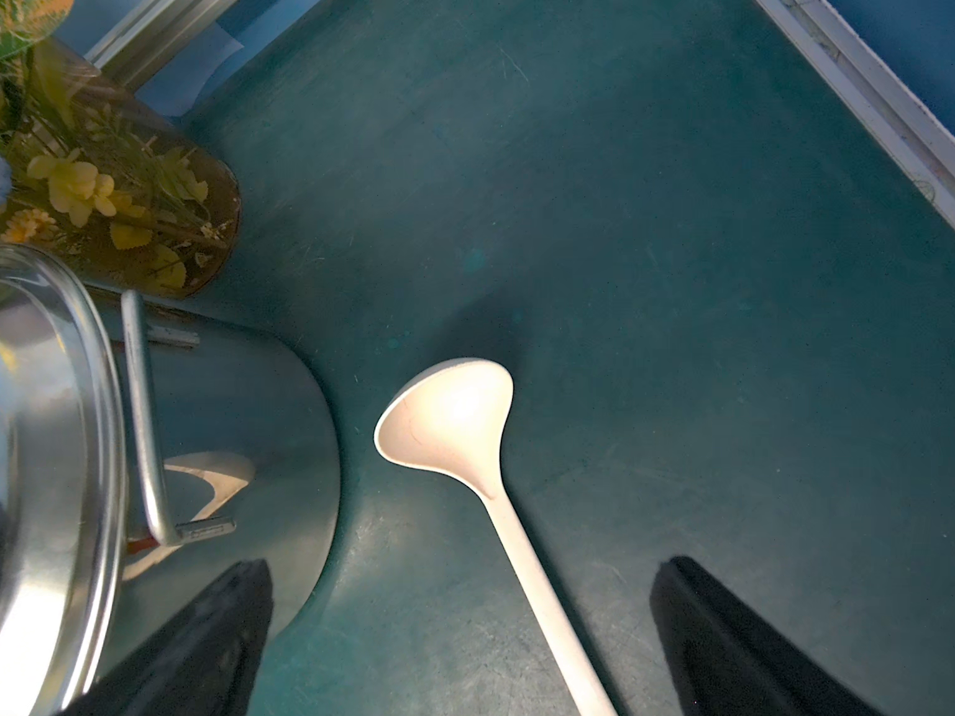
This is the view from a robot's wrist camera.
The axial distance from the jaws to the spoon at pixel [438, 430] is 5.9 inches.
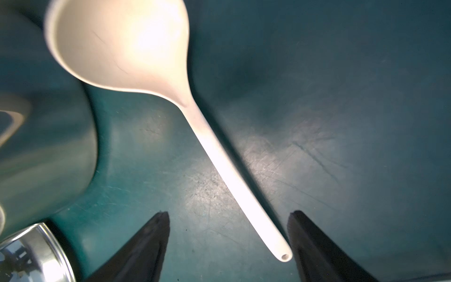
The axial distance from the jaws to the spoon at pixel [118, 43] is 2.8 inches.
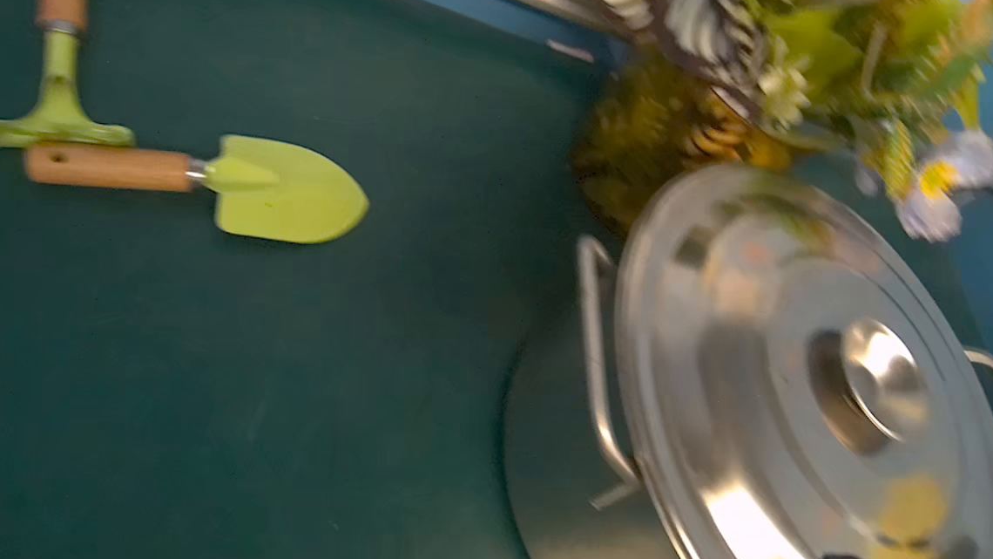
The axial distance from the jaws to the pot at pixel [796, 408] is 5.2 inches.
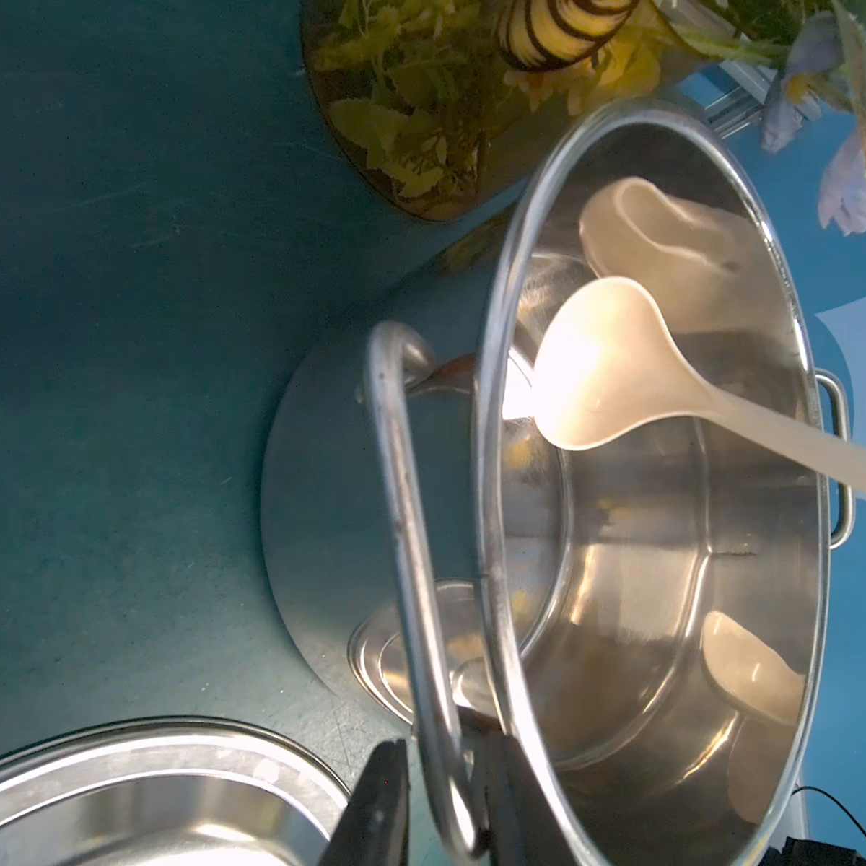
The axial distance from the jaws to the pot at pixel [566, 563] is 8.6 inches.
